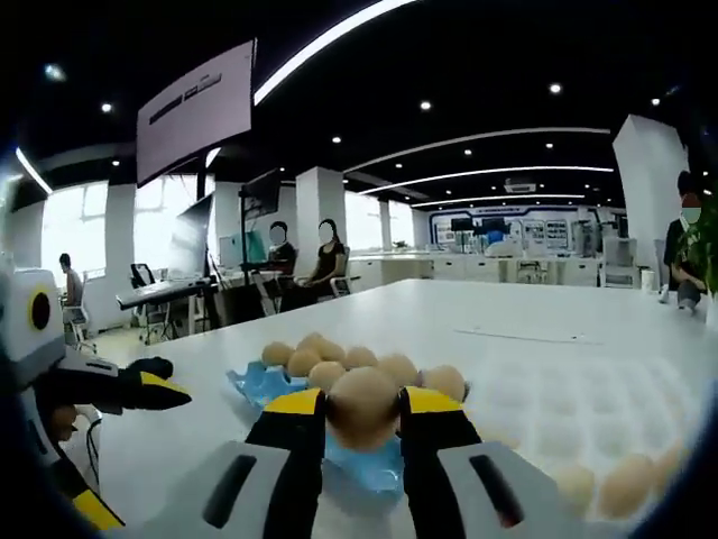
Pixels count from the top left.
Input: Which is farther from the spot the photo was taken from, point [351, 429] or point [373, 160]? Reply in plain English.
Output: Point [373, 160] sits farther back.
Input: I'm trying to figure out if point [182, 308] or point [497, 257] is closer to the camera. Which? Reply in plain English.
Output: Point [182, 308], by the look of it.
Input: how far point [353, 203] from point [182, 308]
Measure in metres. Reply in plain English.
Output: About 4.72 m, straight-line.
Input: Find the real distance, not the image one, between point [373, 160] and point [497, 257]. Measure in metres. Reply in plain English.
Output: Roughly 3.17 m in a straight line.
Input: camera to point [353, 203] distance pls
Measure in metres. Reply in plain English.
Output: Looks like 5.67 m.
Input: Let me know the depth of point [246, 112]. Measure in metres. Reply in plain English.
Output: 0.47 m or so.
